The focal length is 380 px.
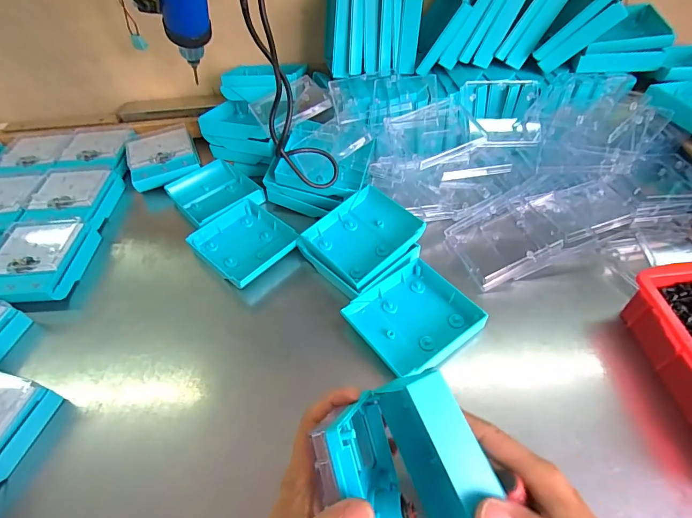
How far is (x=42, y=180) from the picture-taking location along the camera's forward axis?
55.4cm

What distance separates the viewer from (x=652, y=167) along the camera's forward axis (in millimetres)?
484

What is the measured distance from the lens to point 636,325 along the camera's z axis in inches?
14.80

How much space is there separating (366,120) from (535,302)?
0.317m

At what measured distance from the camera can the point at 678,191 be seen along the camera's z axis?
18.98 inches

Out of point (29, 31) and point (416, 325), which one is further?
point (29, 31)

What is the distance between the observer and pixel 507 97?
0.522m

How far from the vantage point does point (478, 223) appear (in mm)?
486

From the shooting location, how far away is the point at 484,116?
54.4cm

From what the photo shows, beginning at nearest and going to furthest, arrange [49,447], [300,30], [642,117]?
[49,447]
[642,117]
[300,30]

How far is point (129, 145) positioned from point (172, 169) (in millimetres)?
103

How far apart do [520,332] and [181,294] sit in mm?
392

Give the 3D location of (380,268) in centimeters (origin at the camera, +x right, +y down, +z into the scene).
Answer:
(3.8, 1.1, 43.3)

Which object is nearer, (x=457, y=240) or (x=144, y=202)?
(x=457, y=240)

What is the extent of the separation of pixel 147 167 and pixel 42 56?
31.5 cm

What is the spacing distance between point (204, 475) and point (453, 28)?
59.3 centimetres

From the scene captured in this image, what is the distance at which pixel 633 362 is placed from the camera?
1.232 ft

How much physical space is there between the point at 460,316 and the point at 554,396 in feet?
0.360

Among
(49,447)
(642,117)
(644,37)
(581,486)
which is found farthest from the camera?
(644,37)

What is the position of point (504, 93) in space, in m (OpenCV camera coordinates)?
(0.213, -0.222, 0.516)

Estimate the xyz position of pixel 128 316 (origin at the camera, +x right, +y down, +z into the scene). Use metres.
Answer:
(-0.251, 0.066, 0.443)

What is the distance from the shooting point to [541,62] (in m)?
0.520

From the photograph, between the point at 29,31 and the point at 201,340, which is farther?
the point at 29,31
